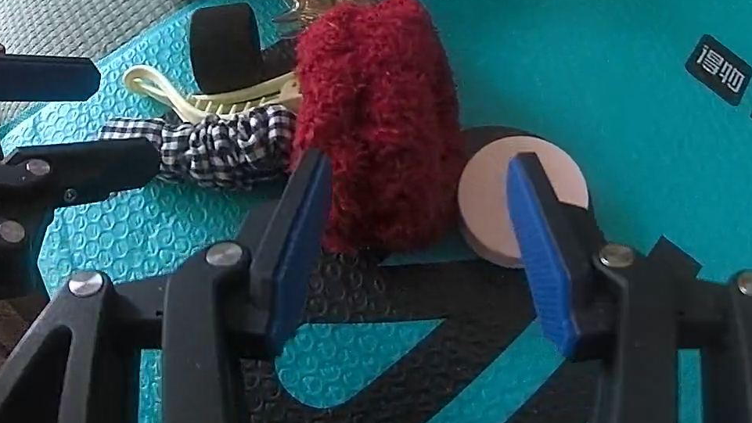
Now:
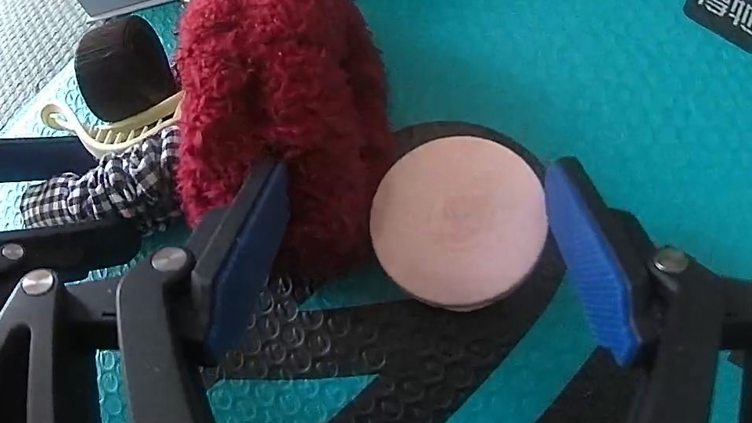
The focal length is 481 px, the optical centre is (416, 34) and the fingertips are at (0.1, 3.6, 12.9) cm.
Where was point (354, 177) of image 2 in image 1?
[436, 173]
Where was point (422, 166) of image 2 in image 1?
[490, 163]
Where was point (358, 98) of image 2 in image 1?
[441, 112]
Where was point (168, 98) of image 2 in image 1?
[268, 80]
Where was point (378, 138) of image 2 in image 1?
[456, 143]
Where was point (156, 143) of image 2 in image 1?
[263, 120]
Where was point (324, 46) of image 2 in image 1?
[422, 72]
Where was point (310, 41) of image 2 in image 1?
[411, 67]
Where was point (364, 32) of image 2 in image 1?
[445, 59]
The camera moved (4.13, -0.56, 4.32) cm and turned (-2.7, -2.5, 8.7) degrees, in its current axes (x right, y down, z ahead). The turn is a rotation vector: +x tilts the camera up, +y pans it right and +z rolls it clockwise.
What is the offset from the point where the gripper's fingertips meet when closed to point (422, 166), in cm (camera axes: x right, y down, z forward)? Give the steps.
Match in image 1: (490, 163)
Lens distortion: small
With the camera's turn undone = (490, 163) rotated by (2.7, 2.5, -8.7) degrees = (528, 126)
Disparity in x = 528 - 422 = 106 px
Pixels from centre = 528 - 416 = 112 px
Depth = (focal length × move right - pixels from centre × move ahead) / disparity = (481 × 4.13 - 112 × 4.32) / 106 = (1986.53 - 483.84) / 106 = 1502.69 / 106 = 14.2 cm
Right of the camera = (x - centre x) × depth / focal length = (422 - 416) × 14.2 / 481 = 0.2 cm
Down from the camera = (y - centre y) × depth / focal length = (166 - 34) × 14.2 / 481 = 3.9 cm
From the fingertips = (right, down, depth) - fingertips = (0.2, 3.9, 14.2) - (0.1, 3.6, 12.9) = (0.1, 0.3, 1.3) cm
Would closing now pinch that exact spot? maybe
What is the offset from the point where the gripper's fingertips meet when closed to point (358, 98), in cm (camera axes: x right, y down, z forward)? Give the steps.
Match in image 1: (441, 112)
Lens distortion: small
With the camera's turn undone = (441, 112) rotated by (2.7, 2.5, -8.7) degrees = (472, 83)
Disparity in x = 472 - 358 = 114 px
Pixels from centre = 472 - 416 = 56 px
Depth = (focal length × move right - pixels from centre × move ahead) / disparity = (481 × 4.13 - 56 × 4.32) / 114 = (1986.53 - 241.92) / 114 = 1744.61 / 114 = 15.3 cm
Right of the camera = (x - centre x) × depth / focal length = (358 - 416) × 15.3 / 481 = -1.8 cm
Down from the camera = (y - centre y) × depth / focal length = (98 - 34) × 15.3 / 481 = 2.0 cm
From the fingertips = (right, down, depth) - fingertips = (-1.8, 2.0, 15.3) - (0.1, 3.6, 12.9) = (-1.9, -1.6, 2.4) cm
Would closing now pinch that exact spot? no
